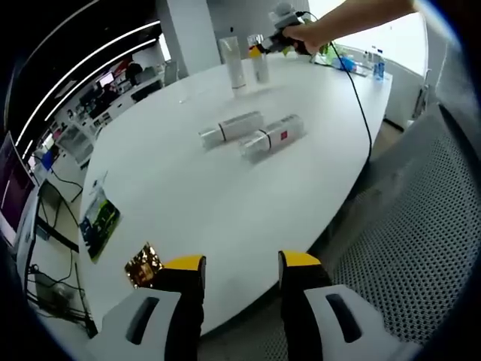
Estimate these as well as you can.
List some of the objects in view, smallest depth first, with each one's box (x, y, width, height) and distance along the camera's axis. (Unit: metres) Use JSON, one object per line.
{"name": "gold foil packet", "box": [125, 243, 38, 45], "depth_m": 0.147}
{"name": "clear plastic bottle", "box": [240, 114, 64, 43], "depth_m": 0.239}
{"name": "clear plastic bottle", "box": [199, 111, 65, 36], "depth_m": 0.270}
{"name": "gray mesh chair", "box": [164, 60, 14, 26], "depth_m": 1.520}

